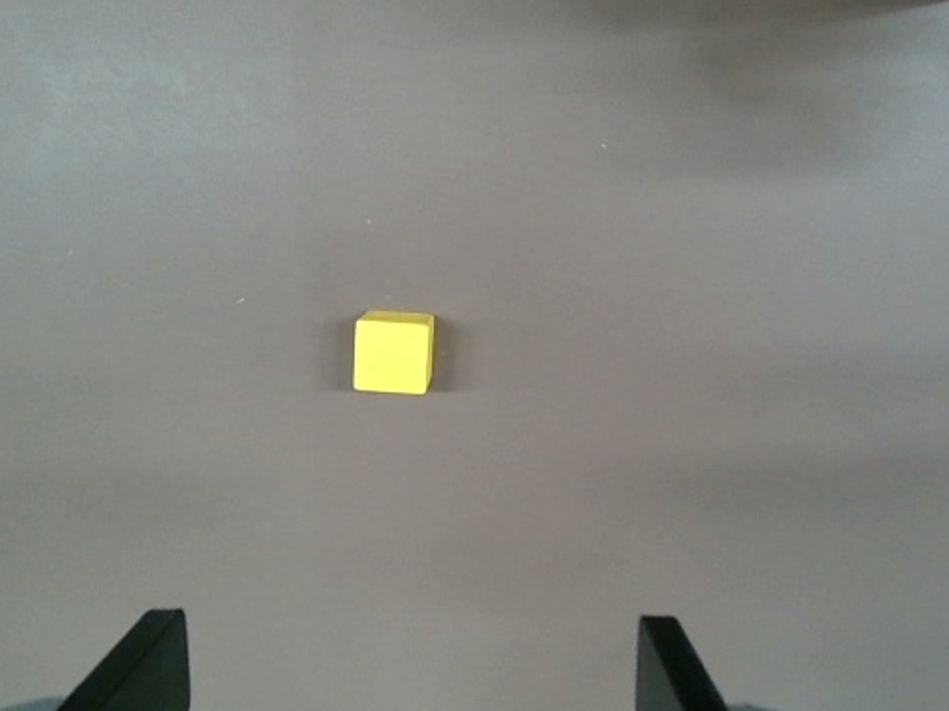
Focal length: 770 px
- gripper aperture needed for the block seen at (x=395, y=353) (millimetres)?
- roughly 54 millimetres
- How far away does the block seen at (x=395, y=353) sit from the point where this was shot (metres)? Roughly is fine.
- roughly 0.52 metres
